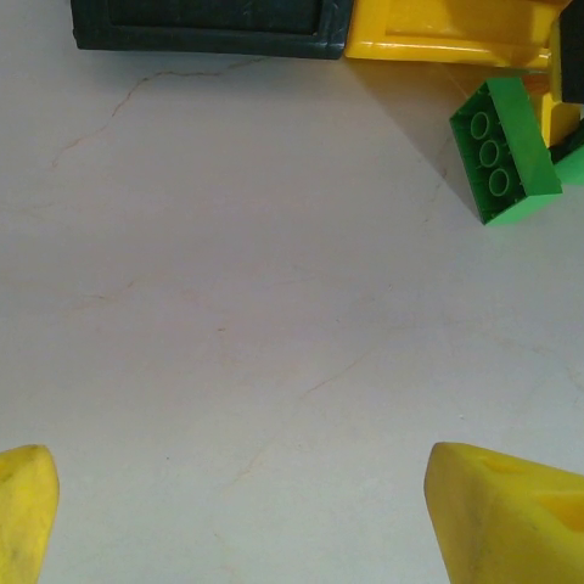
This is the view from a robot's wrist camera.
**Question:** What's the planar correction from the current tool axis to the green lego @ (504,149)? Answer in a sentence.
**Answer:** That's 127 mm right and 35 mm up.

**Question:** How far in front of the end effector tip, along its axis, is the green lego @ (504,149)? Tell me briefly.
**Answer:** 165 mm from the fingertips.

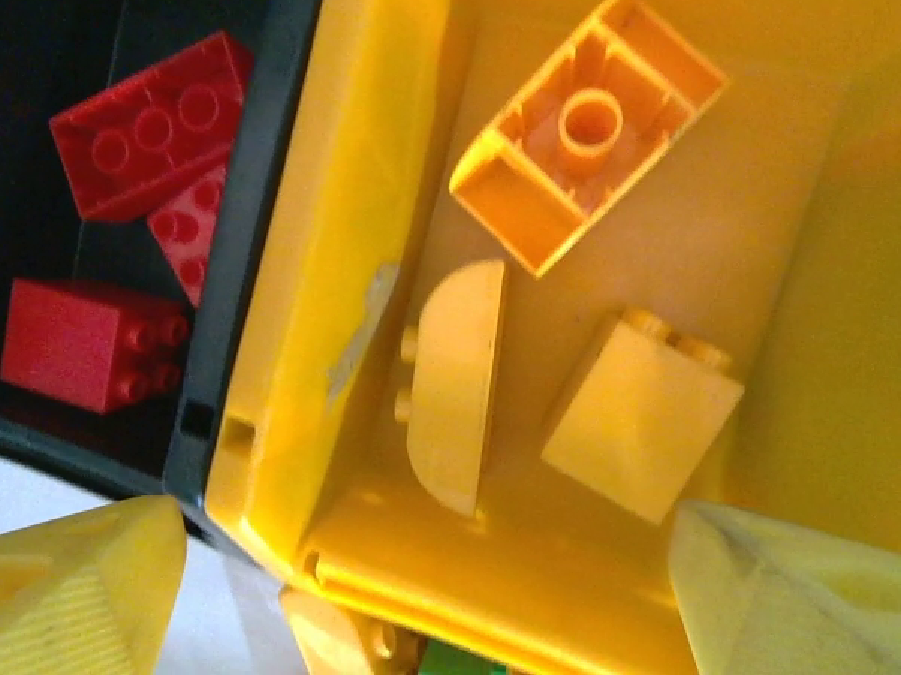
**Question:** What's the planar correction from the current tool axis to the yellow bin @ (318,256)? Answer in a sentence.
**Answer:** That's 20 mm left and 34 mm up.

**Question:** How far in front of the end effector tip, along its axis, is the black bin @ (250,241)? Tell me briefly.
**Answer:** 33 mm from the fingertips.

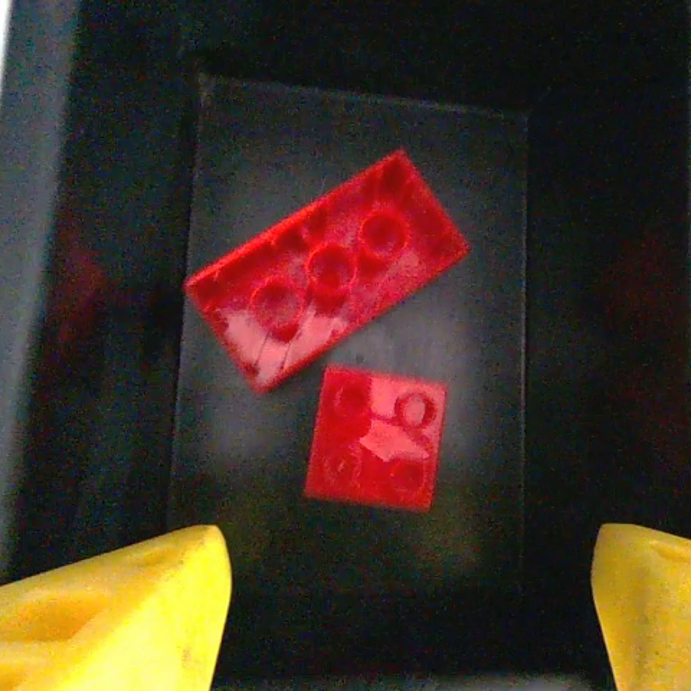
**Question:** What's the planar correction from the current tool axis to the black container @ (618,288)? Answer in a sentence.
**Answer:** That's 44 mm right and 31 mm up.

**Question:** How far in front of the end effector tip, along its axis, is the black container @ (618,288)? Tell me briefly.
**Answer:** 43 mm from the fingertips.

